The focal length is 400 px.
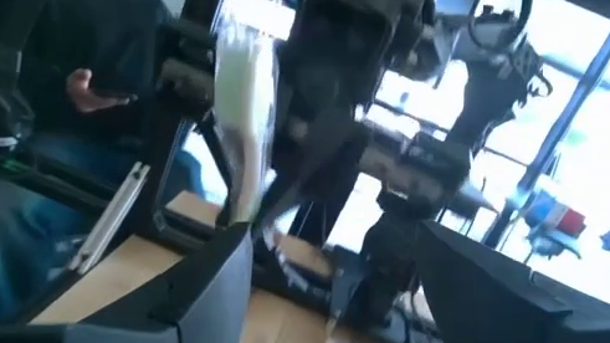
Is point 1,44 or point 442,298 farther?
point 1,44

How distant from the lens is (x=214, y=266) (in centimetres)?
7.7

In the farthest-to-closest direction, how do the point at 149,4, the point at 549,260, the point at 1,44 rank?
the point at 549,260 > the point at 149,4 > the point at 1,44

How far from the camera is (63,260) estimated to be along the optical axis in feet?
1.52

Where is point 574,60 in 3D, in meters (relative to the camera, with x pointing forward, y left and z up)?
(3.062, -2.067, 0.853)

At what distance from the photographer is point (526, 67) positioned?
475 mm

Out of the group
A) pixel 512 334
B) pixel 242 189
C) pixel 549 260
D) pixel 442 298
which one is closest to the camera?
pixel 512 334

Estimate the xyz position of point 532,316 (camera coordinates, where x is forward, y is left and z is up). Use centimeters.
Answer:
(6.2, -3.5, -2.2)

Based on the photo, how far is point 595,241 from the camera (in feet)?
6.84

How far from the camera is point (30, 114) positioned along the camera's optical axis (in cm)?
56.7

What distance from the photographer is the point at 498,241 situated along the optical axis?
2400mm

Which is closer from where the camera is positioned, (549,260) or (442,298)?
(442,298)

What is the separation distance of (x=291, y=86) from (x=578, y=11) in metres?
3.60

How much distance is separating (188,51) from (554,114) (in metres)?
3.60

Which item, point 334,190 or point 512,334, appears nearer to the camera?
point 512,334

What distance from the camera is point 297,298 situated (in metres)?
0.56

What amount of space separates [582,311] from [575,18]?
3.72 metres

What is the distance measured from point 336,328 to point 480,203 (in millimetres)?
572

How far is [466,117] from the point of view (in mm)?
508

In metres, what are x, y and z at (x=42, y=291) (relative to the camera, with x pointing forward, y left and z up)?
(0.414, 0.272, -0.124)

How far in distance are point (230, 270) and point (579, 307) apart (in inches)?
2.37

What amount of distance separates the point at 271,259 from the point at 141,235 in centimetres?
18.4

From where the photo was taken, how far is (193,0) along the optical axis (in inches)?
17.98
